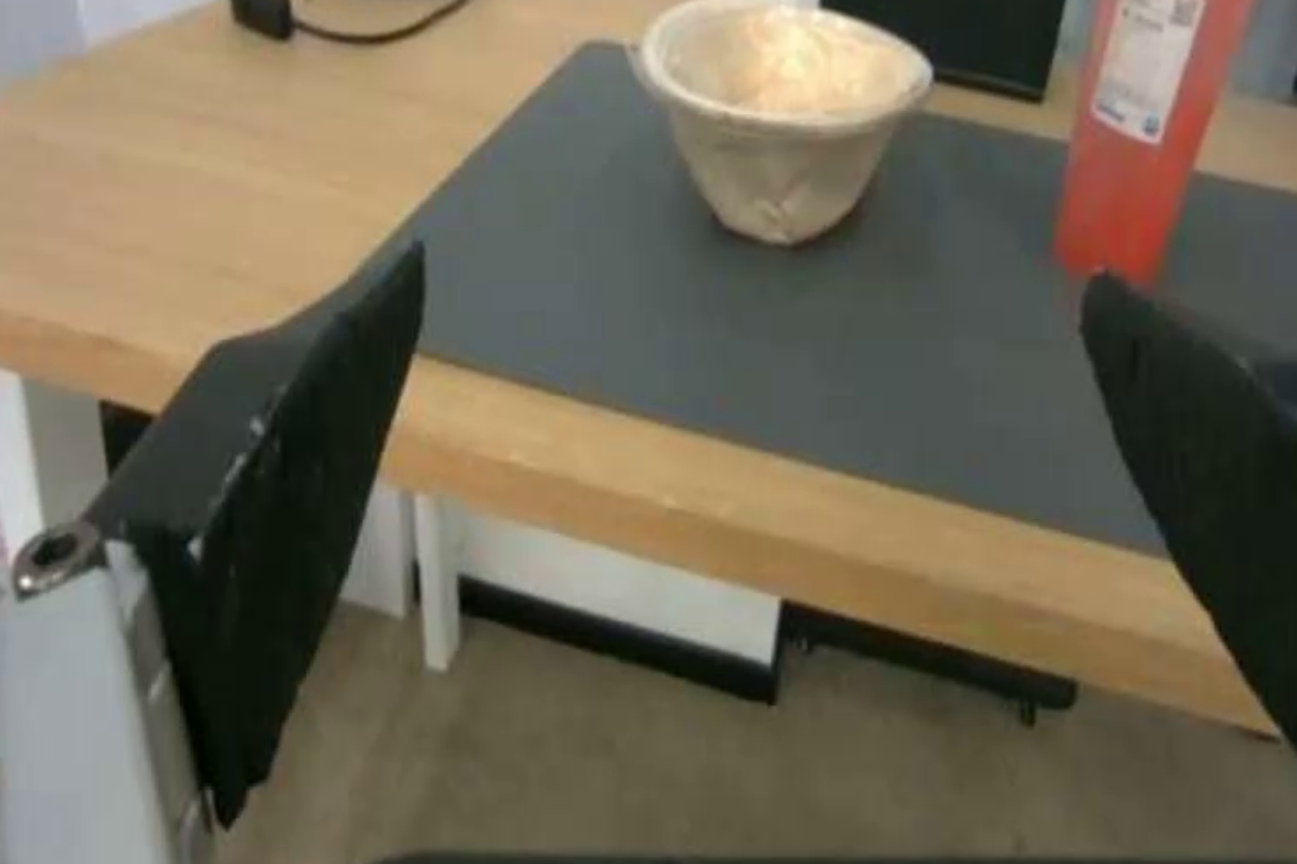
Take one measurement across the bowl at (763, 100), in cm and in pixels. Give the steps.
Actual size ≈ 13.1 cm
Endpoints: (649, 27), (874, 171)
Size in the image = √((874 − 649)² + (171 − 27)²) = 267 px
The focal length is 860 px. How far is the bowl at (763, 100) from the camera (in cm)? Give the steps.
Distance = focal length × actual size ÷ size in the image = 860 × 13.1 ÷ 267 = 42.2 cm
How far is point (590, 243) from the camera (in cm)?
43.0
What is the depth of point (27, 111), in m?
0.481
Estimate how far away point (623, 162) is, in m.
0.512
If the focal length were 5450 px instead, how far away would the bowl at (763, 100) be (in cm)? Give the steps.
Distance = focal length × actual size ÷ size in the image = 5450 × 13.1 ÷ 267 = 267.4 cm
